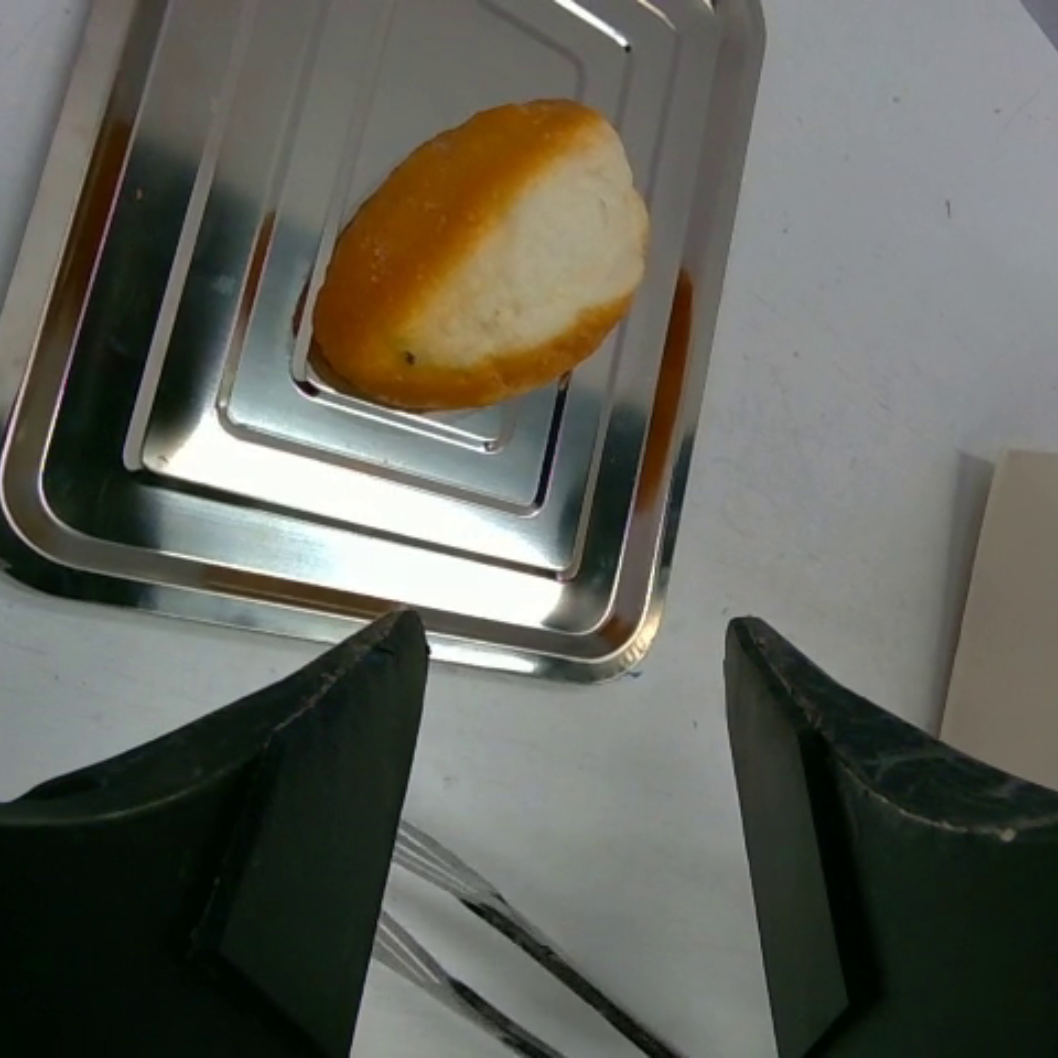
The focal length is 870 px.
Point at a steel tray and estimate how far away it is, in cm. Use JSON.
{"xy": [162, 461], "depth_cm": 28.7}
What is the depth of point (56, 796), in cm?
7.4
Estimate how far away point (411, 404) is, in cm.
31.4
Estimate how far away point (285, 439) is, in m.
0.31
